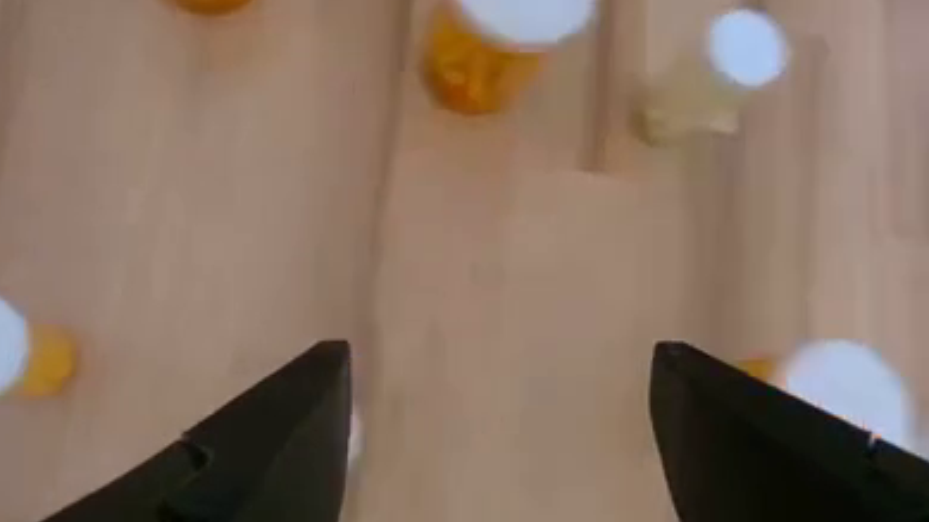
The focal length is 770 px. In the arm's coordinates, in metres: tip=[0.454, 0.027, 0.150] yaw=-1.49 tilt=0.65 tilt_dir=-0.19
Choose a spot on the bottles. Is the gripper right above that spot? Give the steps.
Bottles: at (487, 17)
Going straight down, the gripper lands at: (380, 416)
Error right in the image ≈ 0.021 m
Error up in the image ≈ 0.110 m
Image right, in the arm's axes = (cos(yaw), sin(yaw)) = (cos(-1.49), sin(-1.49)) = (0.081, -0.997)
Image up, in the arm's axes = (-sin(yaw), cos(yaw)) = (0.997, 0.081)
Move = error right × image right + error up × image up = 0.021 × (0.081, -0.997) + 0.110 × (0.997, 0.081) = (0.111, -0.012) m
Goal = tip + move = (0.454, 0.027) + (0.111, -0.012) = (0.565, 0.015) m
Length of the move = √(0.111² + (-0.012)²) = 0.112 m
Lined up (within 0.02 m)? 0.112 ≥ 0.02, so no
